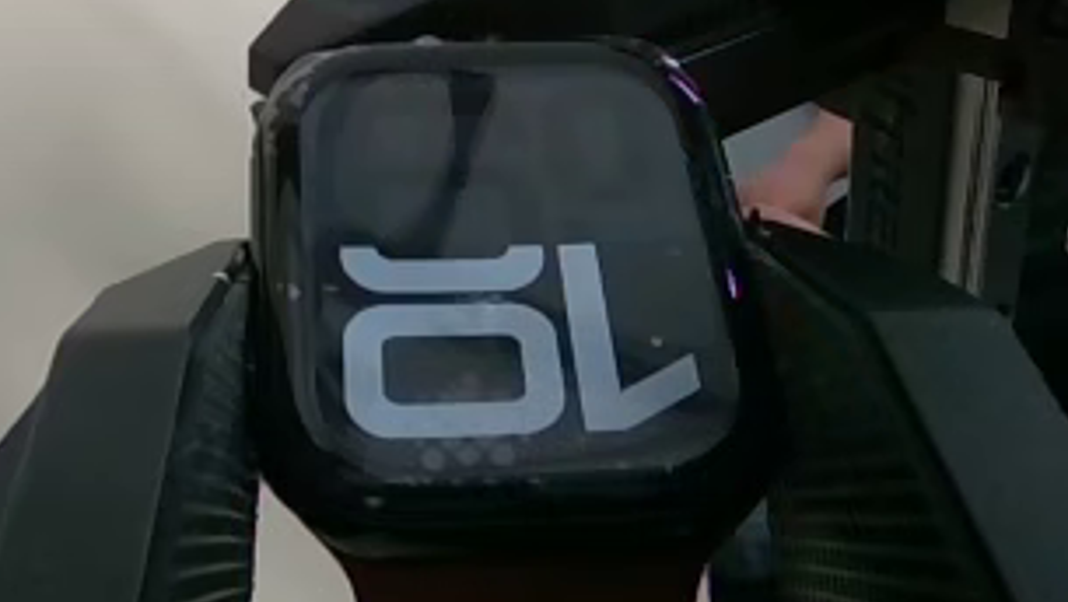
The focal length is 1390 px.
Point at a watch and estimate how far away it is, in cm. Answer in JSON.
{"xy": [512, 355], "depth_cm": 9.0}
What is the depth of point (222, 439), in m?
0.086
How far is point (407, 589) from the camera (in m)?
0.088
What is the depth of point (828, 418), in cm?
8.2
